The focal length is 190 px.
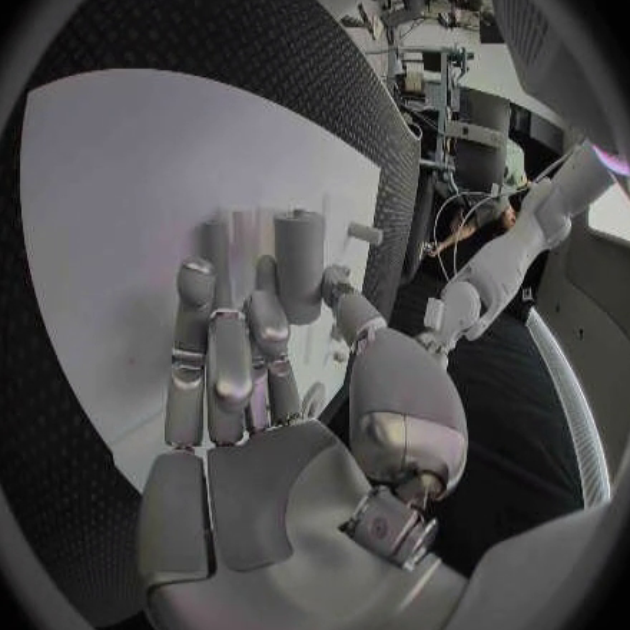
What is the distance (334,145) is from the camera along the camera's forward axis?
0.17 meters

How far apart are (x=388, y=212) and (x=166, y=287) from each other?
0.41 meters

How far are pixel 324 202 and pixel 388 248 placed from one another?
314 millimetres

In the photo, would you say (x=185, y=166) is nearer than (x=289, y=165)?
Yes

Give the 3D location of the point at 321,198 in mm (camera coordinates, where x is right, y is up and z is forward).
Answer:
(7, 94, 179)

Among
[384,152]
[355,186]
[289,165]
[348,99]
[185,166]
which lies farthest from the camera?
[384,152]

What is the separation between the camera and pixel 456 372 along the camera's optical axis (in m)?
1.07

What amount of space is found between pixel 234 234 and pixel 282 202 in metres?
0.05

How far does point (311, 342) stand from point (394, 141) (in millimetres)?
350

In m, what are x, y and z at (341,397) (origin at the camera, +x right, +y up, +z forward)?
(0.073, -0.180, 0.503)

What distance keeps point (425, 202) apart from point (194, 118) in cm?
145.5

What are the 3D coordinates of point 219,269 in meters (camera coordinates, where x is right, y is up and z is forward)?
(-0.060, 0.023, 0.111)

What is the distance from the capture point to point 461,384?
994 mm

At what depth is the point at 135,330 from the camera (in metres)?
0.08

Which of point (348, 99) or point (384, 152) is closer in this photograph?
point (348, 99)

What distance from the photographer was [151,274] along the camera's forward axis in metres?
0.08

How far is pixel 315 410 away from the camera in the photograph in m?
0.30

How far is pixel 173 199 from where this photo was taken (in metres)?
0.08

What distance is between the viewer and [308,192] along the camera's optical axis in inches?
6.40

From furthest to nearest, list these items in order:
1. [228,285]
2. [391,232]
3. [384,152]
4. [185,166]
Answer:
[391,232], [384,152], [228,285], [185,166]

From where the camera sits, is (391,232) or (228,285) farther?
(391,232)

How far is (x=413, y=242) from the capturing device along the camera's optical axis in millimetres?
1268

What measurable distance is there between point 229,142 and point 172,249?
2.52 inches
